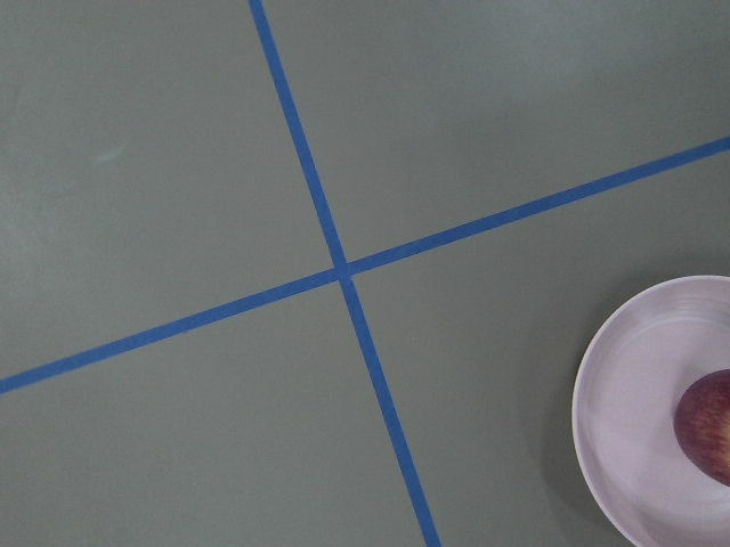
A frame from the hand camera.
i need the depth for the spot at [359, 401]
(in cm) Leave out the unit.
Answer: 38.0
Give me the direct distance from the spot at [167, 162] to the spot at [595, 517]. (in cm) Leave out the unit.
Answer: 40.6
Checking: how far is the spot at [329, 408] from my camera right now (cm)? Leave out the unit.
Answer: 37.9
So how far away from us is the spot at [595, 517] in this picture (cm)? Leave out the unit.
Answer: 37.2
